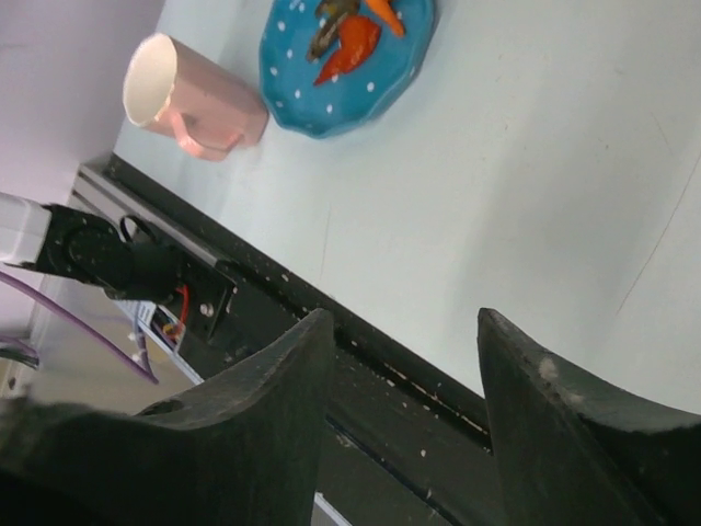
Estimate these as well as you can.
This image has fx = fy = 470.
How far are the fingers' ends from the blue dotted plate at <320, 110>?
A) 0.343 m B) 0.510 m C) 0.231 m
A)
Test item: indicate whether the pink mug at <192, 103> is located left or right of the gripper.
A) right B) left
B)
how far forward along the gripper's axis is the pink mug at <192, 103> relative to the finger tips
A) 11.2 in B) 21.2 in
A)
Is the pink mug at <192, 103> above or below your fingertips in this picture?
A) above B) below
A)
